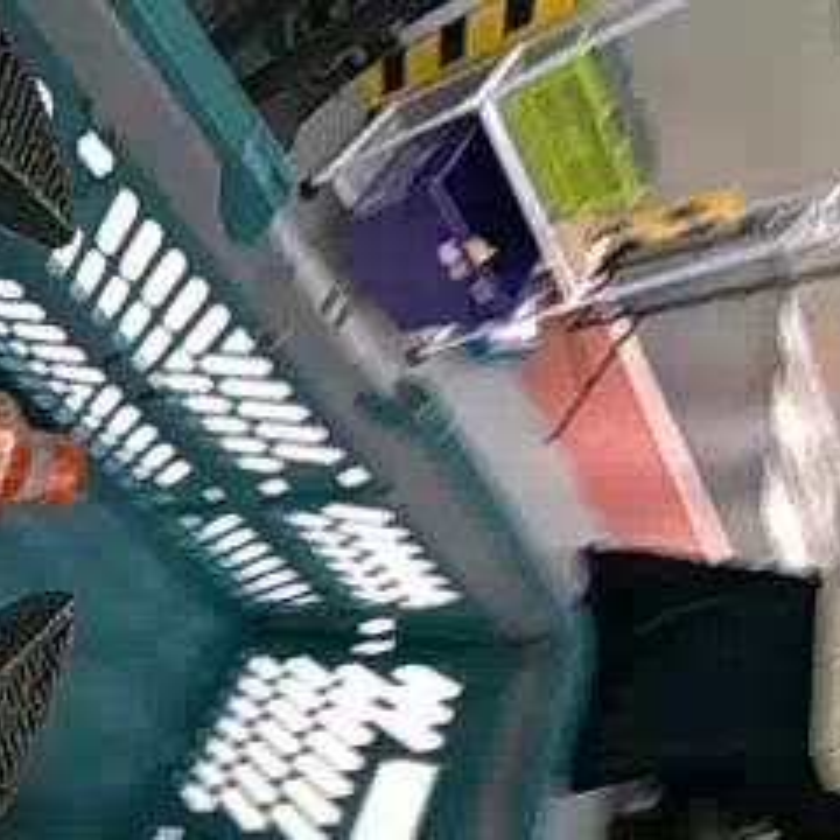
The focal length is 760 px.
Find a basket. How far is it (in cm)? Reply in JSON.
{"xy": [561, 110], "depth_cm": 158.7}
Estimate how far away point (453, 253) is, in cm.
167.3
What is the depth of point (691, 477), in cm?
375.1
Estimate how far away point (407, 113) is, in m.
2.019
